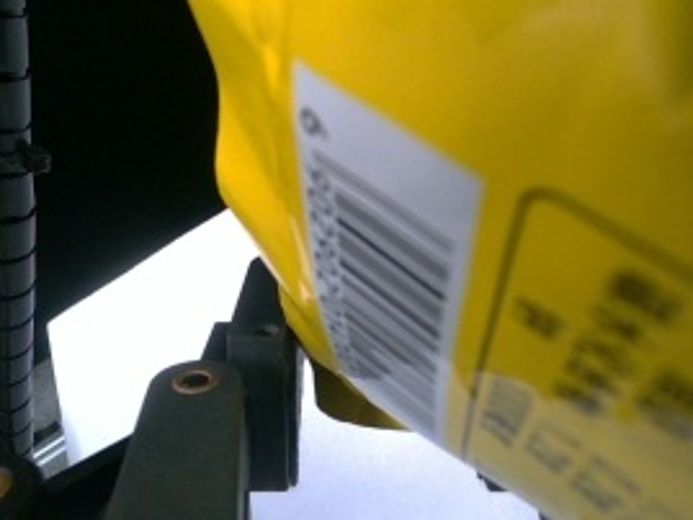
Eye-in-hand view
Question: So how far away from us is the spot at pixel (119, 420) in this picture? Report lengths in centimetres.
Answer: 27.9

Question: So how far away from us is the spot at pixel (145, 320) in this picture? Report lengths in centimetres.
Answer: 32.4

Question: So how far away from us is the spot at pixel (119, 307) in this picture? Report lengths in centimetres.
Answer: 34.0

Question: So how far away from us is the spot at pixel (390, 472) in this picture? Report lengths in centimetres.
Answer: 21.9

Question: So how far away from us is the spot at pixel (449, 485) in this picture? Report lengths in centimetres.
Answer: 20.8

Question: So how far away from us is the spot at pixel (413, 456) in this picture? Report lengths in centimetres.
Answer: 21.9

Question: Along the viewing direction, how far away is the spot at pixel (372, 464)? Report lengths in centimetres.
Answer: 22.3

